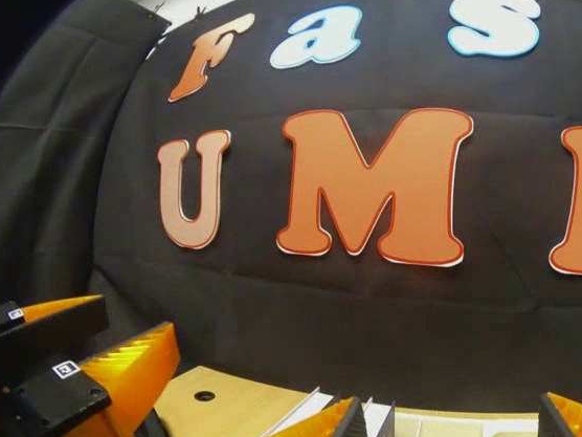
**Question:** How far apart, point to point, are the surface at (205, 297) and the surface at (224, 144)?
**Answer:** Around 16.7 in

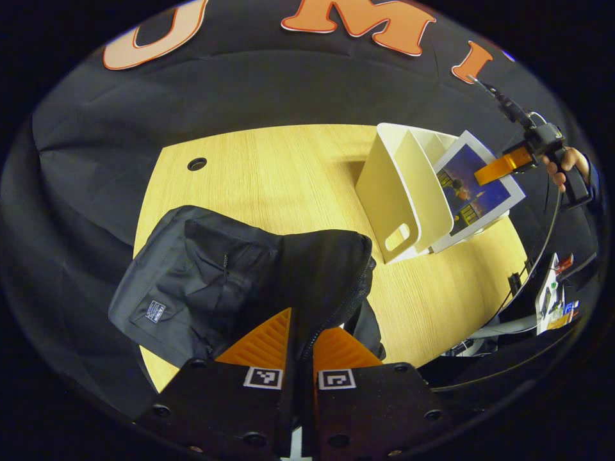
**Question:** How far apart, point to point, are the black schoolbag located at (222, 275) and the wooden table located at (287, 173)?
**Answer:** Around 12.7 in

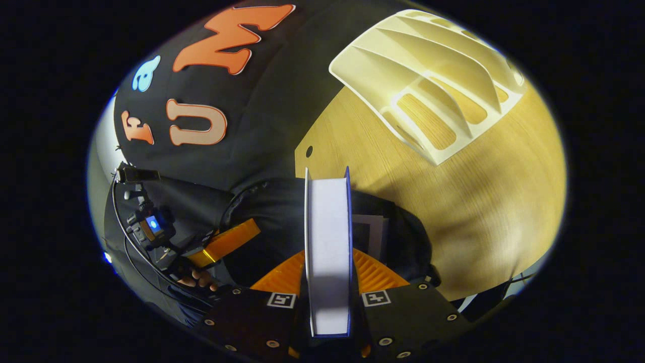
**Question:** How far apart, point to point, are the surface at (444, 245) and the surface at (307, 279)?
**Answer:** Around 8.8 in

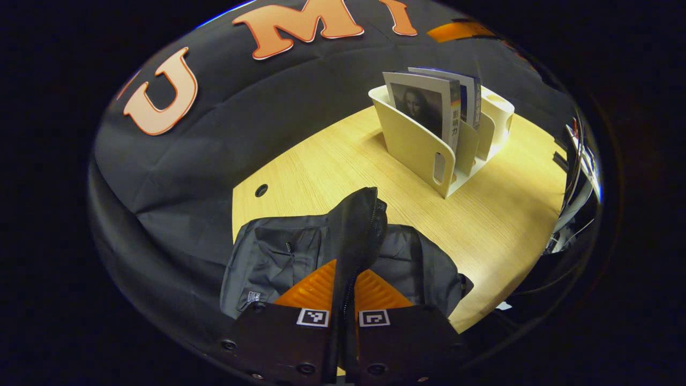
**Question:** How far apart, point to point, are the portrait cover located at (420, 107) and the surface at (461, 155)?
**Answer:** Around 5.7 in

